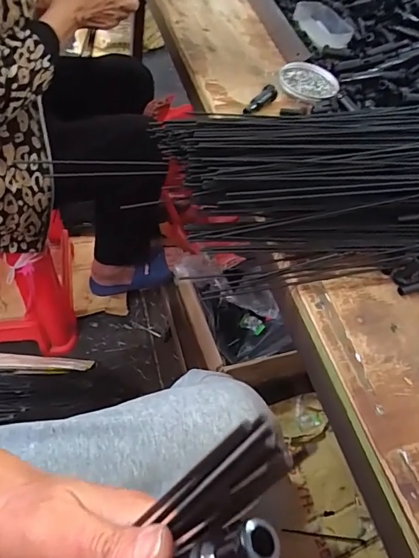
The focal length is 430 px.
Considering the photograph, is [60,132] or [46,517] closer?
[46,517]

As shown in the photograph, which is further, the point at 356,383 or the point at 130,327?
the point at 130,327

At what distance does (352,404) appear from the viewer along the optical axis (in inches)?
14.94

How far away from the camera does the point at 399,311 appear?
0.442 m

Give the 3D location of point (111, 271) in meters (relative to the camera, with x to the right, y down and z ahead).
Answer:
(-0.235, -0.020, 1.012)

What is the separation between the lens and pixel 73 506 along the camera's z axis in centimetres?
19.0

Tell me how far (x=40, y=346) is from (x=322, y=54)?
0.893 meters

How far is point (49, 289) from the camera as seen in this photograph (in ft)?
3.513

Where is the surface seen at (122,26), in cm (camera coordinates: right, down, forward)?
(-37.5, -108.2, 176.5)

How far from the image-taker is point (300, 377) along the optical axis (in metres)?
1.115

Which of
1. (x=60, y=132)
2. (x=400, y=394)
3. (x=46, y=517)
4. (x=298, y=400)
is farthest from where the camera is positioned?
(x=298, y=400)

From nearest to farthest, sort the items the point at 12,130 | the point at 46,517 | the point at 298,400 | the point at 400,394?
the point at 46,517
the point at 400,394
the point at 12,130
the point at 298,400

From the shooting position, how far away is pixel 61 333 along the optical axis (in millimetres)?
1105

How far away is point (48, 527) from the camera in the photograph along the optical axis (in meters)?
0.181

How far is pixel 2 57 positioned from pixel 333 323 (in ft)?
1.651

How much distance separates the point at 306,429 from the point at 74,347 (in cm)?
61.2

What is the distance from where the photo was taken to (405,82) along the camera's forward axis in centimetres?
66.2

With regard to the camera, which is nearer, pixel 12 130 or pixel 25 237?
pixel 12 130

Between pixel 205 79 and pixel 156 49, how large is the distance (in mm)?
1564

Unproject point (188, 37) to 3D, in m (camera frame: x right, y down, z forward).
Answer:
(-0.036, -0.407, 0.698)

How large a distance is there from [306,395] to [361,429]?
78.4cm

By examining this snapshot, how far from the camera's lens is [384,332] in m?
0.427

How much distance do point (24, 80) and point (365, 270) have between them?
1.597ft
